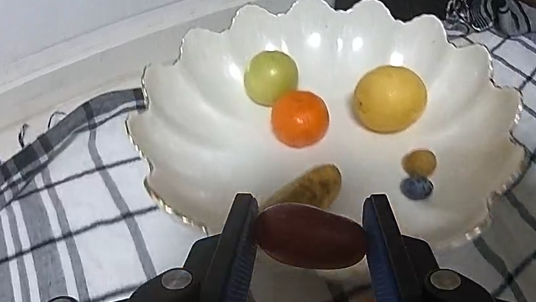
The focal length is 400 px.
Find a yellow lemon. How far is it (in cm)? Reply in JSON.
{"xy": [390, 98], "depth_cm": 30.1}
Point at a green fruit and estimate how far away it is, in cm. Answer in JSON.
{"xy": [270, 77], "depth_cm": 33.7}
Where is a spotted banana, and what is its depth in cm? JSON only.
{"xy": [311, 185], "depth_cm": 25.4}
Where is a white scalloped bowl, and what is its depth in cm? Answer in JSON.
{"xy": [199, 131], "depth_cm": 31.7}
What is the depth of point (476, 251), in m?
0.250
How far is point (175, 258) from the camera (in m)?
0.248
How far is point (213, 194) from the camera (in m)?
0.273
